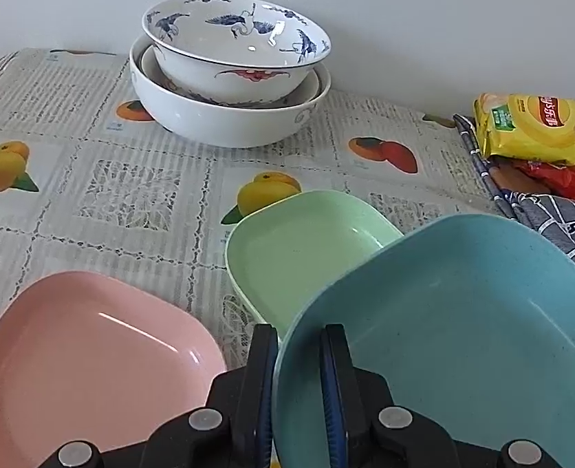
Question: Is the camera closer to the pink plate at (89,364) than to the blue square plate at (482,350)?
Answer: Nope

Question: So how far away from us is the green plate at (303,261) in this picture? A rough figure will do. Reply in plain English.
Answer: Somewhere near 0.33 meters.

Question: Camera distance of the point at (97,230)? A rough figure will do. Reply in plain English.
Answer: 0.29 meters, roughly.

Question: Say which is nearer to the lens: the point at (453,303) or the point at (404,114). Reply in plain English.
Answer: The point at (453,303) sits closer.

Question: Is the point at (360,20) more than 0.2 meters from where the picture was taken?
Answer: Yep

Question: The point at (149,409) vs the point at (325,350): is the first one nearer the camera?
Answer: Nope

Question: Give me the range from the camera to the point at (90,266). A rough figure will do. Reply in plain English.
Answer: The camera is 0.27 meters from the point at (90,266).

